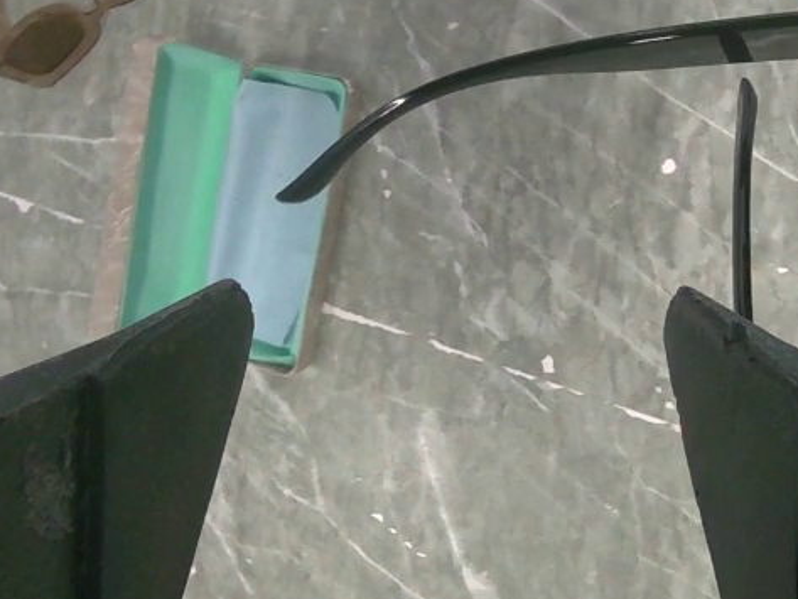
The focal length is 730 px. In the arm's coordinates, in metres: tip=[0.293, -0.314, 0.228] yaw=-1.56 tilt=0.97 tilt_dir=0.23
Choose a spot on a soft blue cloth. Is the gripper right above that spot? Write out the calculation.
Soft blue cloth: at (284, 117)
Where the gripper would land: (606, 268)
Offset right in the image ~ -0.173 m
Offset up in the image ~ 0.079 m
Image right, in the arm's axes = (cos(yaw), sin(yaw)) = (cos(-1.56), sin(-1.56)) = (0.011, -1.000)
Image up, in the arm's axes = (-sin(yaw), cos(yaw)) = (1.000, 0.011)
Move = offset right * image right + offset up * image up = -0.173 * (0.011, -1.000) + 0.079 * (1.000, 0.011) = (0.077, 0.174) m
Target = tip + move = (0.293, -0.314) + (0.077, 0.174) = (0.370, -0.140) m
Distance to move = sqrt(0.077**2 + 0.174**2) = 0.190 m
Lined up (within 0.02 m)? 0.190 >= 0.02, so no
